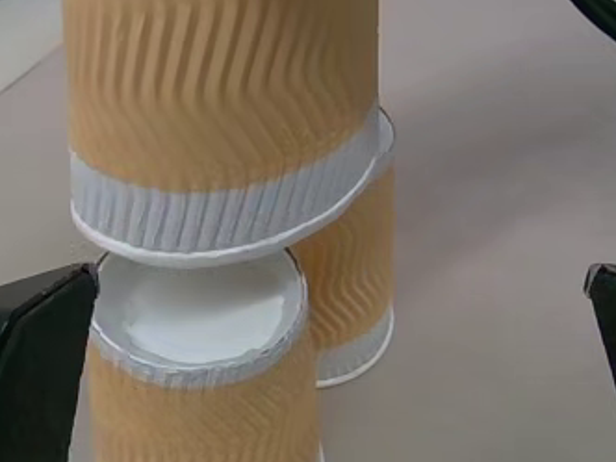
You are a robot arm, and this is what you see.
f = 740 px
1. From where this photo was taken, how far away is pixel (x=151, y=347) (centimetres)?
16.7 cm
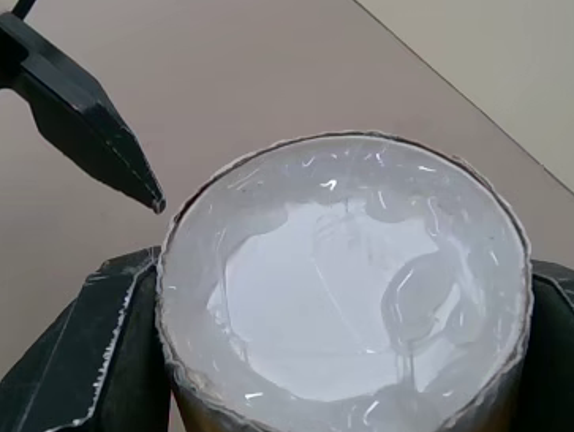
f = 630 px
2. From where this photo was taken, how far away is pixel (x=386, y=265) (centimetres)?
8.7 cm
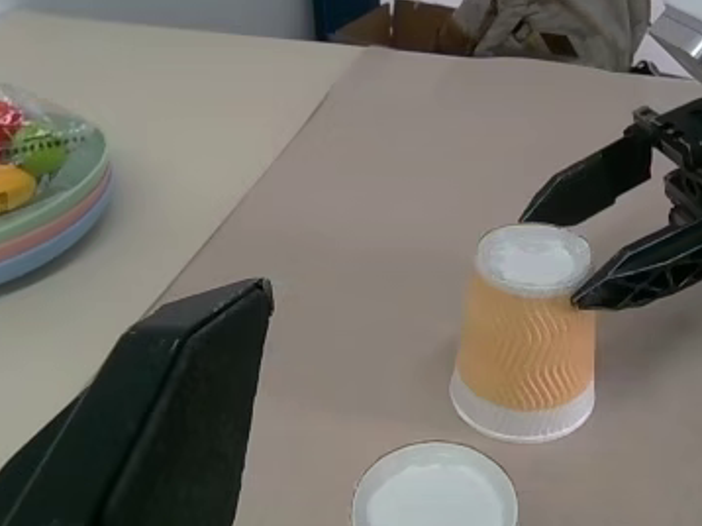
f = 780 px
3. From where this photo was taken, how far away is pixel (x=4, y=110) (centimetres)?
50.4 cm
